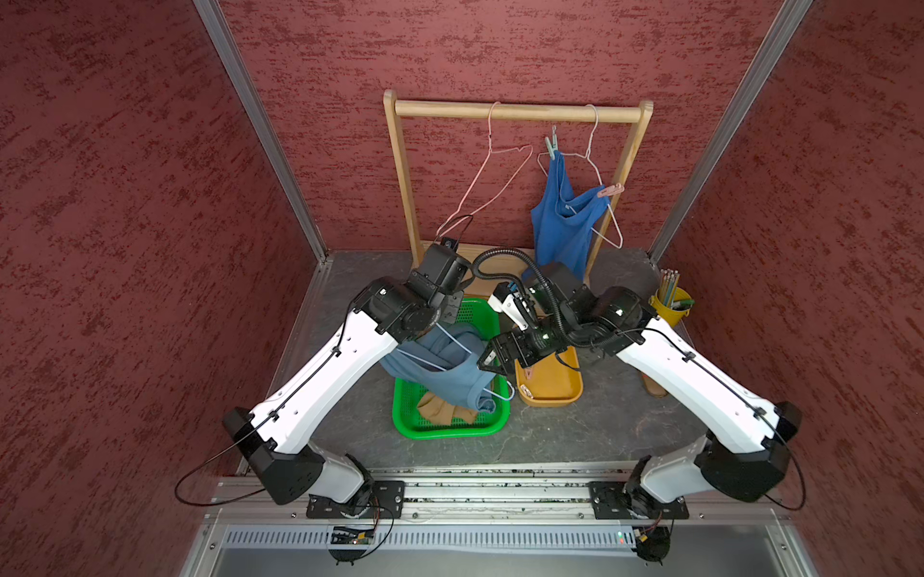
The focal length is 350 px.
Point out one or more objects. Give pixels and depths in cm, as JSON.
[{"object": "white wire hanger", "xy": [620, 246], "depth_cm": 74.4}, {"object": "pink wire hanger", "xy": [530, 146], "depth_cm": 94.6}, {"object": "teal clothespin", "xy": [553, 149], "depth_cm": 86.7}, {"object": "pink clothespin", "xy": [615, 189], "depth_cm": 72.9}]
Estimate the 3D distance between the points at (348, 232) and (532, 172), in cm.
65.2
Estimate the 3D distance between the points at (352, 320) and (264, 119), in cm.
74.5
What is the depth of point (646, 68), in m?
0.804
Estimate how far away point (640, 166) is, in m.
1.005
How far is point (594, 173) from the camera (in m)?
0.770
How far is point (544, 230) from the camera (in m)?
0.978
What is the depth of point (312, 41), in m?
0.768
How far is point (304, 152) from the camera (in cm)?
97.7
